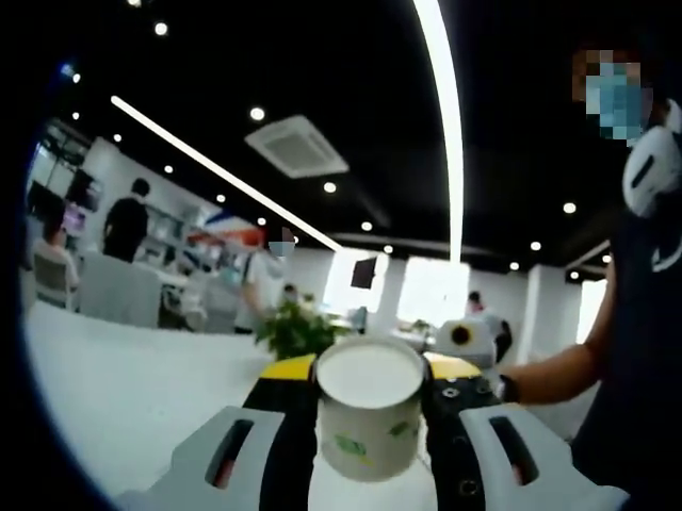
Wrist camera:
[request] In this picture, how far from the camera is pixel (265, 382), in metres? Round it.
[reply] The depth is 0.08 metres.
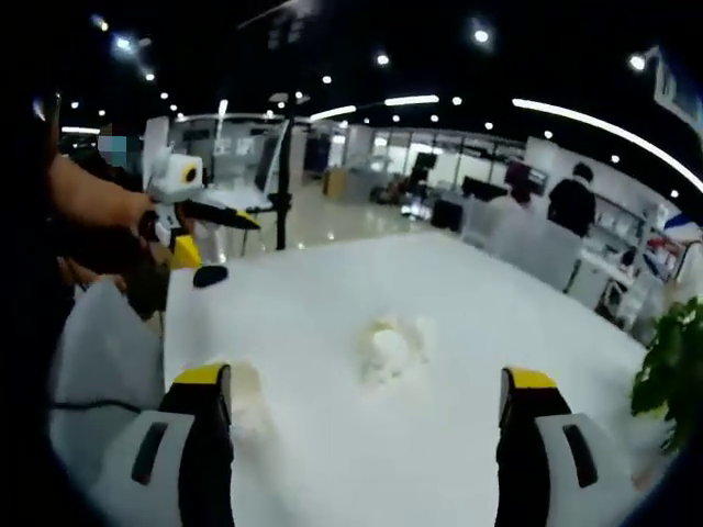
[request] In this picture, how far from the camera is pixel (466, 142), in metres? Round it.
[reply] The depth is 4.69 metres.
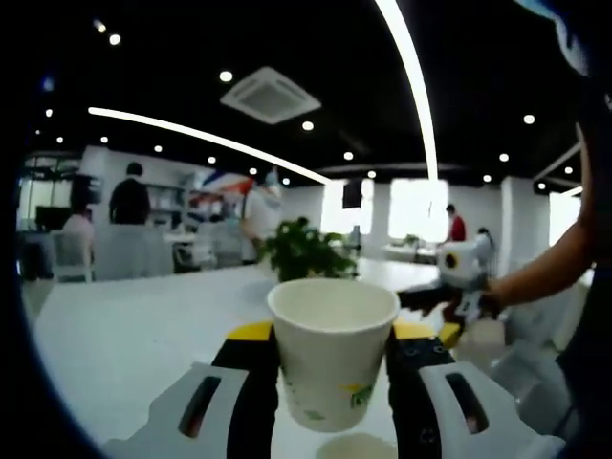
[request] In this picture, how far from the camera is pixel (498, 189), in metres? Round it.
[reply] The depth is 3.72 metres.
